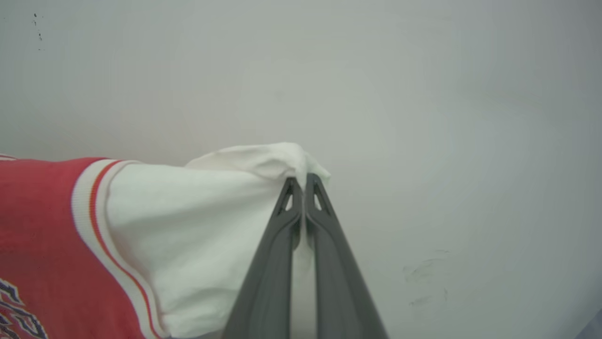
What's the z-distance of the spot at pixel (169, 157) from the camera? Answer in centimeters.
36.1 cm
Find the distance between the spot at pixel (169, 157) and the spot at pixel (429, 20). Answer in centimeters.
40.8 cm
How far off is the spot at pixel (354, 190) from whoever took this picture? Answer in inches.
13.5 in
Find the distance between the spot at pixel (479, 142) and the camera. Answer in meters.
0.309 m
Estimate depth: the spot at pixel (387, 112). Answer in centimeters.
30.8 cm
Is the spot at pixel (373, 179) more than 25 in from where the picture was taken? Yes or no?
No
